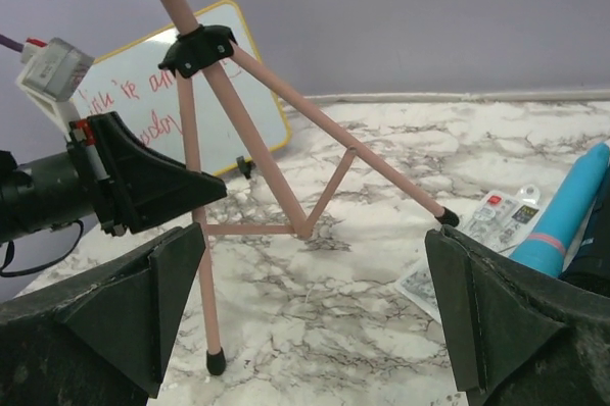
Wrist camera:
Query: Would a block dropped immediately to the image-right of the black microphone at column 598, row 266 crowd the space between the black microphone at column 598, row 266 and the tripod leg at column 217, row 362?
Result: no
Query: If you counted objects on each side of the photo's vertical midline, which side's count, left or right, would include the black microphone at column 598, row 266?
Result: right
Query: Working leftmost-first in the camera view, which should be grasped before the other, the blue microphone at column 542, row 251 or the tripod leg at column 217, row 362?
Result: the tripod leg
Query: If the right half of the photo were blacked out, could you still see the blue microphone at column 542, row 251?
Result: no
